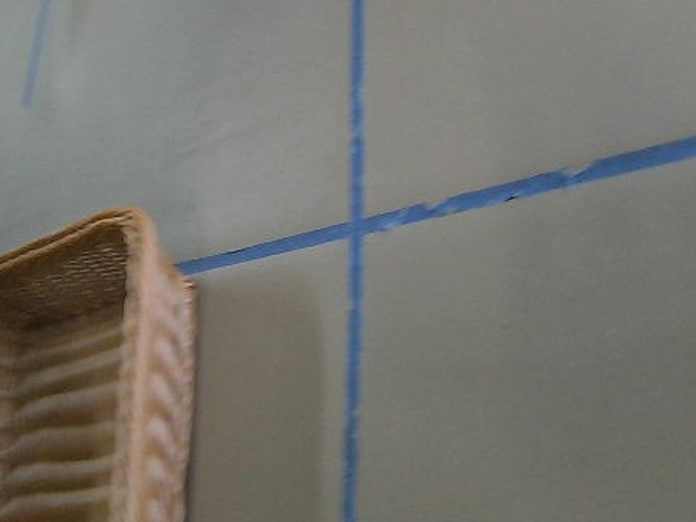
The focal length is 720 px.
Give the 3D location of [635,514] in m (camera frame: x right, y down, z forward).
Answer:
(0.117, 0.103, 0.295)

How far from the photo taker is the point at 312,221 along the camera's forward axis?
444 mm

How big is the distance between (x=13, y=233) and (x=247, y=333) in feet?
1.066

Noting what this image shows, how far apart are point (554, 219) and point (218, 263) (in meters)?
0.233

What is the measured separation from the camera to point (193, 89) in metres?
0.553

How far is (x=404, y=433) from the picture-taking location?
36.9 cm

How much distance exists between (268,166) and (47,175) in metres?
0.273

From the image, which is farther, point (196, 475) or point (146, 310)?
point (196, 475)

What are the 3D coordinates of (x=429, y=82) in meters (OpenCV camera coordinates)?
(0.047, -0.104, 0.415)

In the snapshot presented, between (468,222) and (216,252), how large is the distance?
189 millimetres

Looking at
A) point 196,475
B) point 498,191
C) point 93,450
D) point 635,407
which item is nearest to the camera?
point 635,407

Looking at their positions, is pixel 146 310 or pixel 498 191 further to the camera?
pixel 146 310

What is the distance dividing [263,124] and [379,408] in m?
0.218

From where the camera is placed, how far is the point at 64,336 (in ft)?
1.825

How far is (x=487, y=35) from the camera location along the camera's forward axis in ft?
1.308

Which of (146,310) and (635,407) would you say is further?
(146,310)

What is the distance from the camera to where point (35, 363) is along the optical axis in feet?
1.867

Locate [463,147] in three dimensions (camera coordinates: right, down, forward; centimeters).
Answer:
(6.3, -6.2, 39.0)

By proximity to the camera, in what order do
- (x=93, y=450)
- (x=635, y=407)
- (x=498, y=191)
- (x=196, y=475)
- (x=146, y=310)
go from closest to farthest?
(x=635, y=407), (x=498, y=191), (x=146, y=310), (x=196, y=475), (x=93, y=450)

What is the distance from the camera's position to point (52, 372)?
55.3 centimetres

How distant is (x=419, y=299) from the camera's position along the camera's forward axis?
0.383 m

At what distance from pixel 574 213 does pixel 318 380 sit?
0.551 feet

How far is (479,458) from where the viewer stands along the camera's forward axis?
0.341 m
